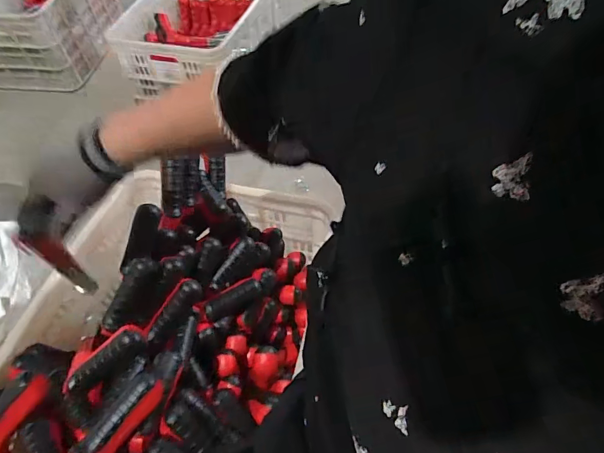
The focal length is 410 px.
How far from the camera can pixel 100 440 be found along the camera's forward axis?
16.65 inches

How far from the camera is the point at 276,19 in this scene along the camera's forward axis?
1.36 meters

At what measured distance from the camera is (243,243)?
67.3cm

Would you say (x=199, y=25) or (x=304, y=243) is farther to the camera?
(x=199, y=25)

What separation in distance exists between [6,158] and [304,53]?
127.8 centimetres

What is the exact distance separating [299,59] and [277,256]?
20.68 inches

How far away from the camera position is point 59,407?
0.51 m

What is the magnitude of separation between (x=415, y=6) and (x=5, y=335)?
67.5 cm

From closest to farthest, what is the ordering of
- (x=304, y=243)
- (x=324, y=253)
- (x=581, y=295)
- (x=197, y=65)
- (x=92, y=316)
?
(x=581, y=295) < (x=324, y=253) < (x=92, y=316) < (x=304, y=243) < (x=197, y=65)

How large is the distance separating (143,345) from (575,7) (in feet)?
1.65

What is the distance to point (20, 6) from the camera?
143.3 centimetres

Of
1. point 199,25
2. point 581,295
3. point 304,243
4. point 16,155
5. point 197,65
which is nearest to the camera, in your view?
point 581,295

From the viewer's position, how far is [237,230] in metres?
0.69

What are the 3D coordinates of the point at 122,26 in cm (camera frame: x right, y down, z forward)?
(-56.0, -62.4, 126.3)

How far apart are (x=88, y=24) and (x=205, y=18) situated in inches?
17.85

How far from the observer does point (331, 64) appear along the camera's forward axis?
1.041ft

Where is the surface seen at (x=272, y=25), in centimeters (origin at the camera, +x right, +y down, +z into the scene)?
(-9.9, -67.4, 136.1)

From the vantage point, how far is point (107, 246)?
0.76m

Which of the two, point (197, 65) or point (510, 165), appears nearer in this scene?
point (510, 165)

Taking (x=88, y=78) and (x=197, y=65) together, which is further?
(x=88, y=78)

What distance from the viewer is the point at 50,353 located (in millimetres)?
649

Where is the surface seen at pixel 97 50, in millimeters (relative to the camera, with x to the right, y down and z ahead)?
(-792, -679, 1567)
